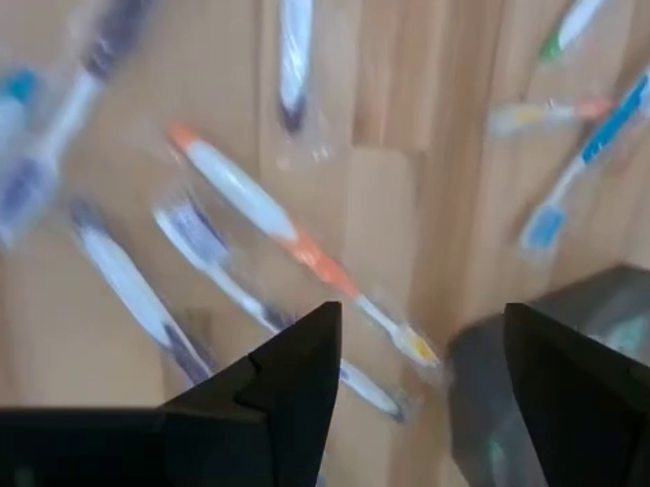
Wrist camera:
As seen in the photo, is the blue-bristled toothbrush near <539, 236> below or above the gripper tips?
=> Above.
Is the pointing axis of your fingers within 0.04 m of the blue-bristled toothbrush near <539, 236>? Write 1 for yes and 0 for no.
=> 0
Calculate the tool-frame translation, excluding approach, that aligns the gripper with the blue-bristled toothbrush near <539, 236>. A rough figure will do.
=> 9 cm right and 3 cm down.
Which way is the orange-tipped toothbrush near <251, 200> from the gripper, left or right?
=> Left.
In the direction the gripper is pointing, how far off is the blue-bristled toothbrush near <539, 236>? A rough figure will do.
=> Approx. 16 cm.
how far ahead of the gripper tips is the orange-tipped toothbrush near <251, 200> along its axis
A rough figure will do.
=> Approx. 9 cm.
